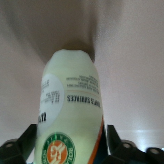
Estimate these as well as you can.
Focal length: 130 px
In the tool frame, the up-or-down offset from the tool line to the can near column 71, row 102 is 5 centimeters up.
